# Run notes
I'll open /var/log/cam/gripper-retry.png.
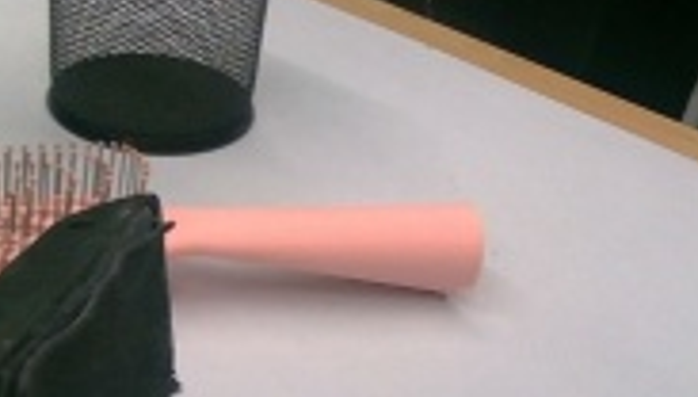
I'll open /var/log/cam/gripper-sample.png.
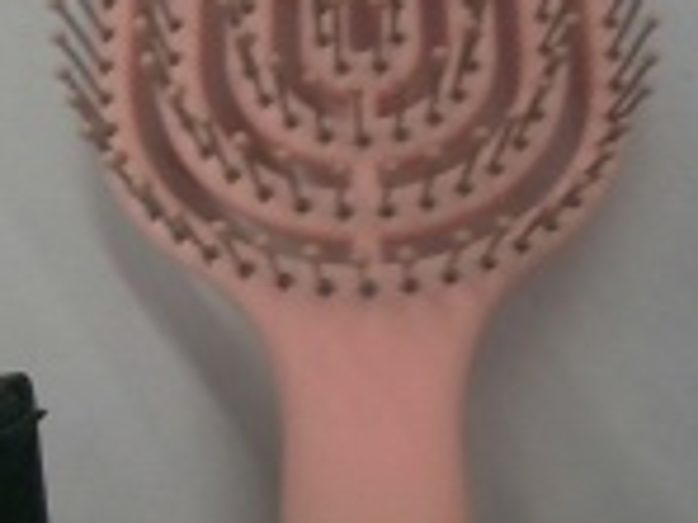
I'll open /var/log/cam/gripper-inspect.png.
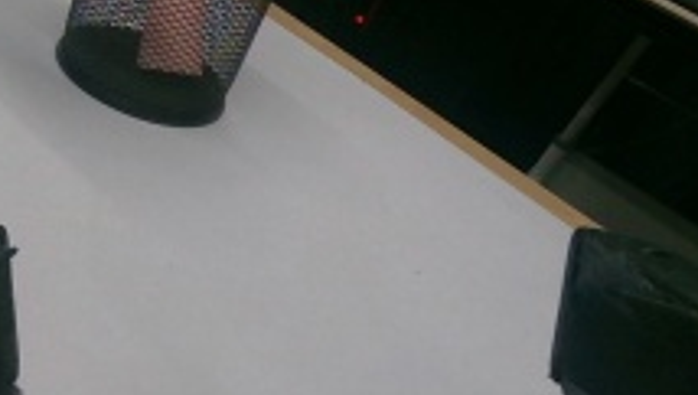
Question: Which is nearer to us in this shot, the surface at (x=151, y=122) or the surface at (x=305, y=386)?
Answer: surface at (x=305, y=386)

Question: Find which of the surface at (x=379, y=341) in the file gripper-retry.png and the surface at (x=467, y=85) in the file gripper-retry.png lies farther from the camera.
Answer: surface at (x=467, y=85) in the file gripper-retry.png

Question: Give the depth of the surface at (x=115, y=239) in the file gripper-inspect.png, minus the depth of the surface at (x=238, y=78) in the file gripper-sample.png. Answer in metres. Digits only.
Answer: 0.097

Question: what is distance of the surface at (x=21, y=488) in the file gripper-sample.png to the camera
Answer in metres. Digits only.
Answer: 0.087

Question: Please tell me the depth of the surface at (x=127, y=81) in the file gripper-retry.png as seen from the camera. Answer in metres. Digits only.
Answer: 0.308

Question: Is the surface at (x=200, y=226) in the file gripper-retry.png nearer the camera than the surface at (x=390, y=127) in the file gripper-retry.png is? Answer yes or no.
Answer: Yes

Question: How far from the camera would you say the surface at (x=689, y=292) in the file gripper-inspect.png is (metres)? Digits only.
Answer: 0.084

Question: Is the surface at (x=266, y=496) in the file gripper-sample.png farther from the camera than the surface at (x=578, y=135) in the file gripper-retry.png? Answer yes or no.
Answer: No

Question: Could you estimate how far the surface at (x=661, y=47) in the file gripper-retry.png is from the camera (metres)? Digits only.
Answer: 1.663

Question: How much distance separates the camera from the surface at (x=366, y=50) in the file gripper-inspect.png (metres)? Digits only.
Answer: 1.991

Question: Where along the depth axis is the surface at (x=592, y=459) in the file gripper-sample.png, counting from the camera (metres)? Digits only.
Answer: 0.131

